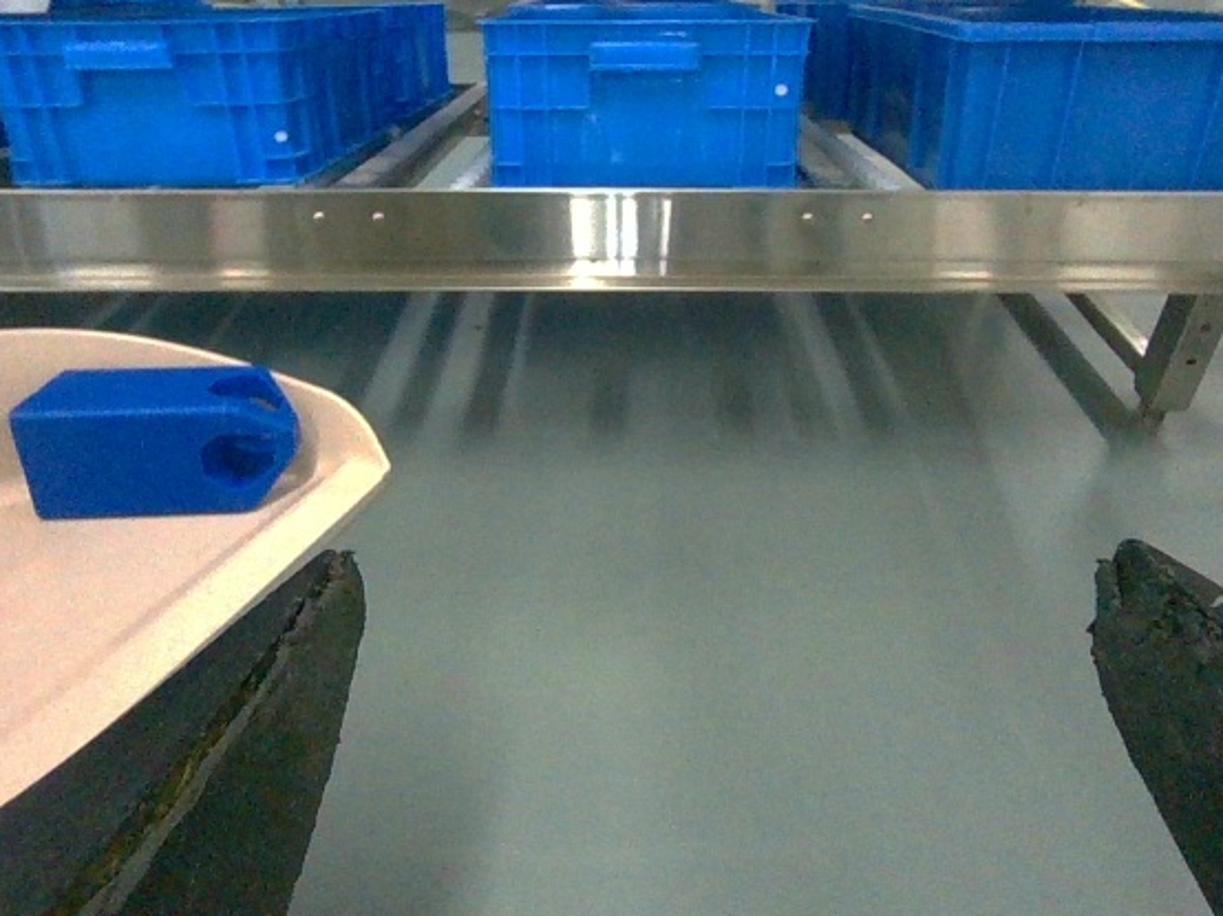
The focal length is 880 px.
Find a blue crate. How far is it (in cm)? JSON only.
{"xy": [628, 89], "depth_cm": 83.4}
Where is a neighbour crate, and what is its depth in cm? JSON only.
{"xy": [146, 98], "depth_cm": 86.3}
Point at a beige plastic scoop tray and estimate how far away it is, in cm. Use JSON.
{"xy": [34, 627], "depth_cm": 28.6}
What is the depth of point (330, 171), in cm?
100.3
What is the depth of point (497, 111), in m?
0.84
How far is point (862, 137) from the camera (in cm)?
117.0
